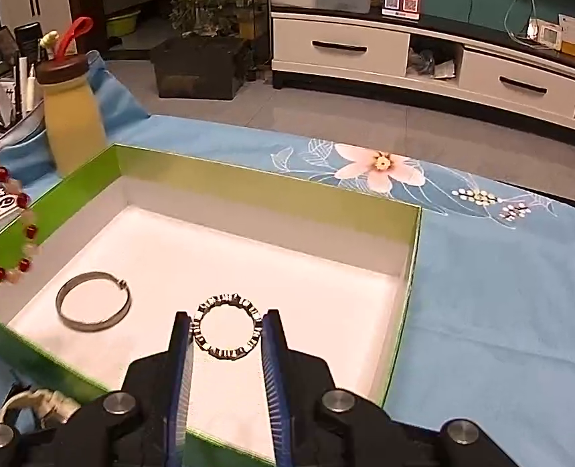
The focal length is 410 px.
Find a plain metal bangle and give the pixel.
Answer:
(94, 301)

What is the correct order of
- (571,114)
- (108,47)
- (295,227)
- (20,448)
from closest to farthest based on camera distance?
(20,448)
(295,227)
(571,114)
(108,47)

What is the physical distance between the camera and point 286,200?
0.324m

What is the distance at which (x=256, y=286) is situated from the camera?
1.054 feet

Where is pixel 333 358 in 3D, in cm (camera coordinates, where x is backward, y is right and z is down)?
(-27.2, 3.2, 8.5)

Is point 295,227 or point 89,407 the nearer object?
point 89,407

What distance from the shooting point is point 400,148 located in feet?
4.802

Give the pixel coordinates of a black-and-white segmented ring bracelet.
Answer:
(227, 334)

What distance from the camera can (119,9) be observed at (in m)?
2.661

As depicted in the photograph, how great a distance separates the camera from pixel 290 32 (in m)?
1.640

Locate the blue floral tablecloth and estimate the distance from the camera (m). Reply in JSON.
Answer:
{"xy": [504, 305], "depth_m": 0.314}

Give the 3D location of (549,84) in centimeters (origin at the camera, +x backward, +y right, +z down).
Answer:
(-145.4, 117.1, -62.2)

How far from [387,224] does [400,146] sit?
1272mm

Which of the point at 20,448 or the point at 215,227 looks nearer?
the point at 20,448

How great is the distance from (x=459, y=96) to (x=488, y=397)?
65.68 inches

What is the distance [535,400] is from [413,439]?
0.245 m

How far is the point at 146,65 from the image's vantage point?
2.187 metres

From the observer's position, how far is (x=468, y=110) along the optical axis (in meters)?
1.690

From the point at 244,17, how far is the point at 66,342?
187.1 cm

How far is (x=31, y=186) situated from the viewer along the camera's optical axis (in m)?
0.421
